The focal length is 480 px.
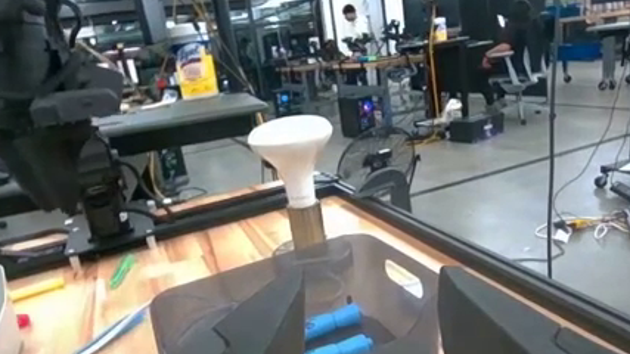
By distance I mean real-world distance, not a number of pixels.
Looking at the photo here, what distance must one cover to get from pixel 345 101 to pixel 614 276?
3847mm

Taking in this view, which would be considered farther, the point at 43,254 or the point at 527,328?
the point at 43,254

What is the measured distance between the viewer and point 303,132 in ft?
1.715

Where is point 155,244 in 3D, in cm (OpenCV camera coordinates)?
(-24.2, 10.3, 72.7)

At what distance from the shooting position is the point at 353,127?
554.3 cm

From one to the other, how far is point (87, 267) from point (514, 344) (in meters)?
0.709

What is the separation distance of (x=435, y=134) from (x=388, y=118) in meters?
0.678

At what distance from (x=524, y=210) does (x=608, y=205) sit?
460 mm

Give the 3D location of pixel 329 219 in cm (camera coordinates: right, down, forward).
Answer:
(2.3, 6.5, 72.4)

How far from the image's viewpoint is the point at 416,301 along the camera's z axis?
0.365 meters

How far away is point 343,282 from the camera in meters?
0.429

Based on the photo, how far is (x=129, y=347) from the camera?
0.460 m

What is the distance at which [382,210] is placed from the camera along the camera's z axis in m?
0.687

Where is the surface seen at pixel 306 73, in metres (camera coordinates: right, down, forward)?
(-0.095, -1.173, 5.512)

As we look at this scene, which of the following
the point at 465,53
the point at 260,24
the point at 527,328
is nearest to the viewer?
the point at 527,328

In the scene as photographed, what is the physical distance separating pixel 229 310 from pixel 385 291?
0.135 metres

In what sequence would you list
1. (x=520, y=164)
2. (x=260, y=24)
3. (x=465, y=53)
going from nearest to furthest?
(x=520, y=164) < (x=465, y=53) < (x=260, y=24)

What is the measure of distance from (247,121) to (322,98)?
4.745 metres

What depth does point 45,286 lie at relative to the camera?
2.058ft

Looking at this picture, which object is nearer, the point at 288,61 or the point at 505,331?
the point at 505,331

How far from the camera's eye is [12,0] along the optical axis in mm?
334

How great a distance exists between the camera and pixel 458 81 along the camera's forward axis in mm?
4693

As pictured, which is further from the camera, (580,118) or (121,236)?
(580,118)
